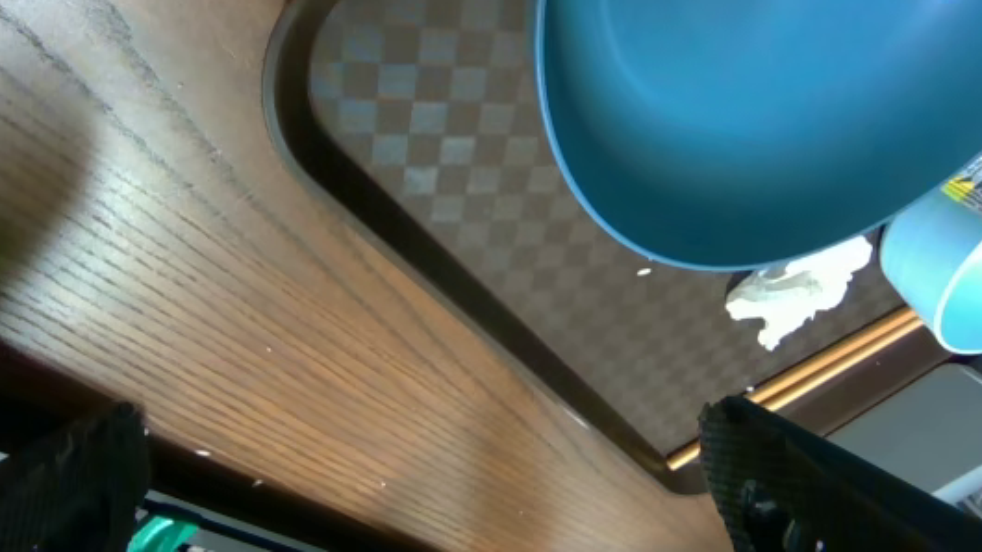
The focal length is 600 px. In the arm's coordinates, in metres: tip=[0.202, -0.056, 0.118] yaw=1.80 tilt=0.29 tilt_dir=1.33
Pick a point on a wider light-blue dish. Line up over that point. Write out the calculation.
Wider light-blue dish: pixel (771, 23)
Going straight down, the gripper lands at: (316, 112)
Gap right in the image ≈ 0.166 m
Gap up in the image ≈ 0.022 m
Image right, in the arm's axes = (cos(yaw), sin(yaw)) = (cos(1.80), sin(1.80)) = (-0.227, 0.974)
Image up, in the arm's axes = (-sin(yaw), cos(yaw)) = (-0.974, -0.227)
Move = gap right · image right + gap up · image up = 0.166 · (-0.227, 0.974) + 0.022 · (-0.974, -0.227) = (-0.059, 0.157) m
Goal = tip + move = (0.202, -0.056) + (-0.059, 0.157) = (0.143, 0.101) m
Distance to move = √((-0.059)² + 0.157²) = 0.168 m
Already lined up (within 0.02 m)? 0.168 ≥ 0.02, so no
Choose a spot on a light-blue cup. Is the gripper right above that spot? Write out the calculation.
Light-blue cup: pixel (944, 252)
Going straight down, the gripper lands at: (316, 112)
Gap right in the image ≈ 0.251 m
Gap up in the image ≈ -0.067 m
Image right, in the arm's axes = (cos(yaw), sin(yaw)) = (cos(1.80), sin(1.80)) = (-0.227, 0.974)
Image up, in the arm's axes = (-sin(yaw), cos(yaw)) = (-0.974, -0.227)
Move = gap right · image right + gap up · image up = 0.251 · (-0.227, 0.974) + (-0.067) · (-0.974, -0.227) = (0.008, 0.260) m
Goal = tip + move = (0.202, -0.056) + (0.008, 0.260) = (0.210, 0.204) m
Distance to move = √(0.008² + 0.260²) = 0.260 m
Lined up (within 0.02 m)? 0.260 ≥ 0.02, so no
